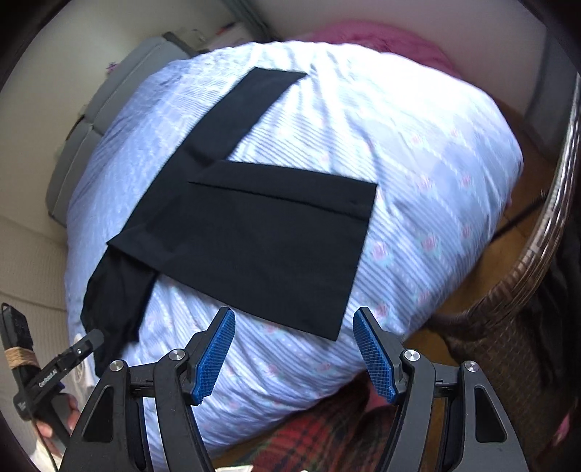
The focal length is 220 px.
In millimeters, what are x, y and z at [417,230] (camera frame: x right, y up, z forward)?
(140, 20, 225)

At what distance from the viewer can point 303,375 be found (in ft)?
0.843

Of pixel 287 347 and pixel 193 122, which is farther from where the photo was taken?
pixel 193 122

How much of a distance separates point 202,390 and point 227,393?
10.65 inches

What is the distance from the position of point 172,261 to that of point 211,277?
0.099 meters

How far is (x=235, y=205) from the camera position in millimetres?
303

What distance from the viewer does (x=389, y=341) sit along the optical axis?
0.081m

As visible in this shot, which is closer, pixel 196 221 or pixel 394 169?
pixel 394 169

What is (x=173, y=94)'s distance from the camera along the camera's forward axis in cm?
66.9

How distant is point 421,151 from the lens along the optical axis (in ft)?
0.747

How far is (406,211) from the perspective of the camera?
0.750 feet

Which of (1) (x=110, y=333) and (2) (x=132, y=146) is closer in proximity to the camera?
(1) (x=110, y=333)

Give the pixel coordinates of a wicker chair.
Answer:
(515, 290)

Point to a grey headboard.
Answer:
(108, 90)

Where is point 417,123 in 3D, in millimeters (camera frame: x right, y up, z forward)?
(169, 171, 234)

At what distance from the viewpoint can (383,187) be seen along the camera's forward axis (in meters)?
0.238

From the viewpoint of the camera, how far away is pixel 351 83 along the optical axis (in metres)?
0.293

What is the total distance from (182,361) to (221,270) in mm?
225

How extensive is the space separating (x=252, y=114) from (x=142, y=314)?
43.8 cm
